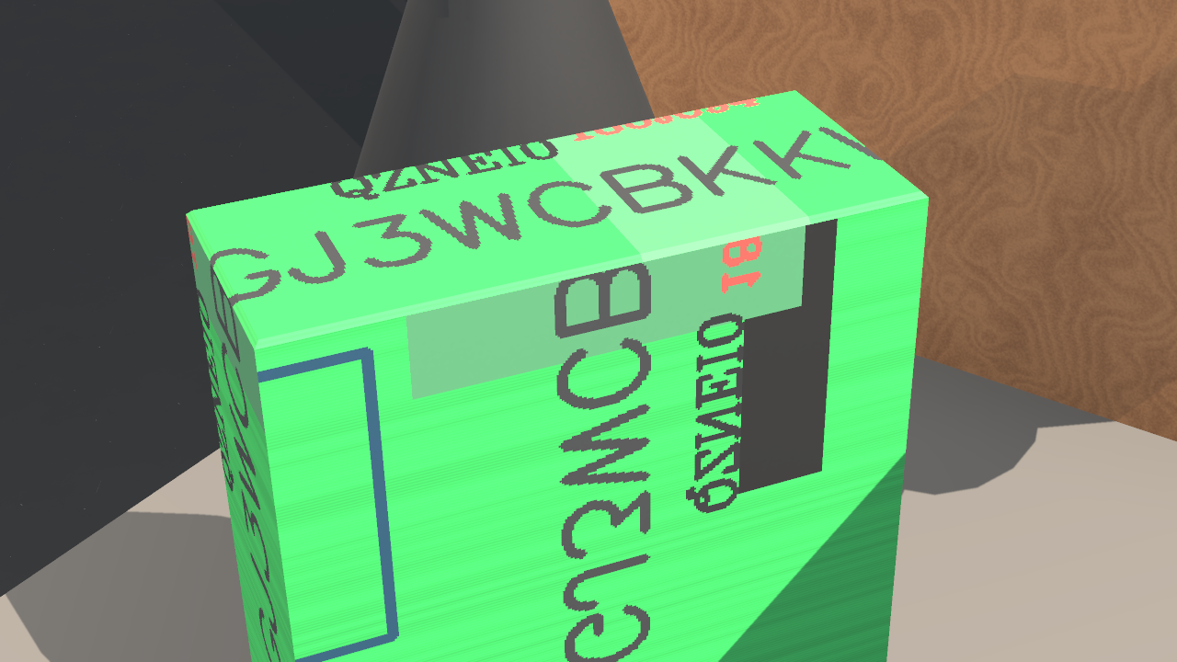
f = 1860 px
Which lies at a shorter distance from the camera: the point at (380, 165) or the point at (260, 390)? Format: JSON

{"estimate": "point at (260, 390)"}

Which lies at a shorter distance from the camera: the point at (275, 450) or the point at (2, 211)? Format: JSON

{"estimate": "point at (275, 450)"}

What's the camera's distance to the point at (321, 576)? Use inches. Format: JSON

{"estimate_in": 9.4}

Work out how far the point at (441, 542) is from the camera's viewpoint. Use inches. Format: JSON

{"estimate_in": 9.6}

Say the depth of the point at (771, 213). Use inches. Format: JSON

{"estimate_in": 9.6}

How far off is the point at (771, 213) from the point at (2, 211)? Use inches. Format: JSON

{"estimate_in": 80.4}

